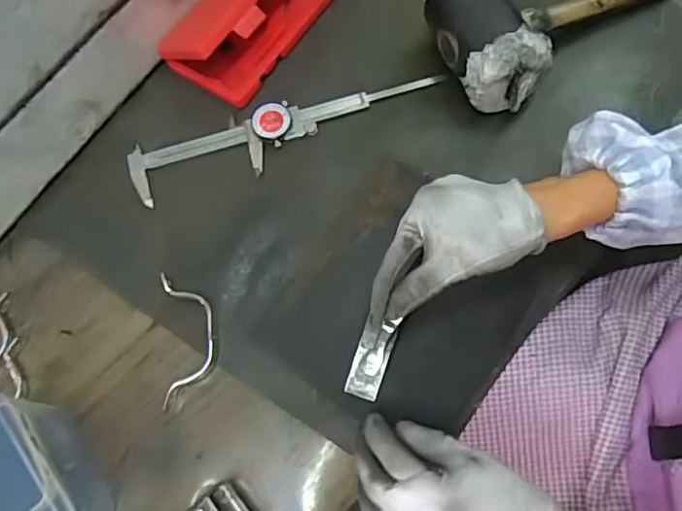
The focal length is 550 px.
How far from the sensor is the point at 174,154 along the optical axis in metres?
0.520

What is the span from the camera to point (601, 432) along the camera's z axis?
0.460 metres

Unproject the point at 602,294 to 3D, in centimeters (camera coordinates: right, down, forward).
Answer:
(23.9, 3.6, 50.2)

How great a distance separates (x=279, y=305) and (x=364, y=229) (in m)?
0.099

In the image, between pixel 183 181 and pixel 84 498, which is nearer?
pixel 84 498

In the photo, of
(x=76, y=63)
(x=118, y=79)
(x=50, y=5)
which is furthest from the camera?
(x=118, y=79)

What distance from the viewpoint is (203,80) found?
0.534 m

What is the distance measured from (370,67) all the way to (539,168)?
0.189 metres

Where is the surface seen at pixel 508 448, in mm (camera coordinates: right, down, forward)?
(152, 176, 500)

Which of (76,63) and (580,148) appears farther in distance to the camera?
(76,63)

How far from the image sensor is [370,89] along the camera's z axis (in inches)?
20.80

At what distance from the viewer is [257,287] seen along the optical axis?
1.564 feet

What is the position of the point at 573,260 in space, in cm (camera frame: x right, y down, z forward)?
(19.6, 0.4, 46.3)

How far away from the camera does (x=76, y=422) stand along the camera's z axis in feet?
1.472

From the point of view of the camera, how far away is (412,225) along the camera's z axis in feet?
1.197

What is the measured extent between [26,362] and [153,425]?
0.132 metres

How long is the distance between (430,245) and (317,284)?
0.141 metres

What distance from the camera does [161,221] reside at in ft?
1.651

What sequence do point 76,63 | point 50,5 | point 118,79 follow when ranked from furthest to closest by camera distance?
point 118,79, point 76,63, point 50,5

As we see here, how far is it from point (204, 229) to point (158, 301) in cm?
7.5

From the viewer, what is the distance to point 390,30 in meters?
0.546

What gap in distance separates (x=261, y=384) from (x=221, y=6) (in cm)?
35.4

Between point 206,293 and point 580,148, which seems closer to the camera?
point 580,148
